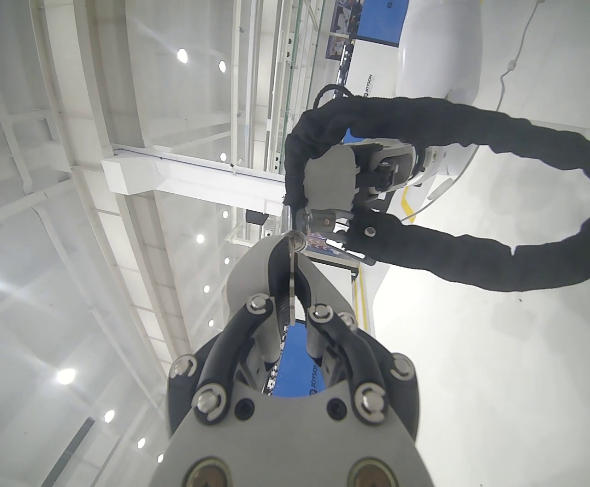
Question: Work out how far the key @ [292, 285] is from the camera's viewpoint. [m]
Answer: 0.11 m.

Question: Please tell me the depth of the fuzzy black cloth sleeve @ [429, 115] as seen from the camera. [m]
Answer: 0.12 m.

Question: Estimate the distance between the camera and the spot at [225, 39]. [m]
Answer: 3.93 m.

Question: Need depth of the spot at [103, 364] from the camera. [m]
Answer: 4.31 m.

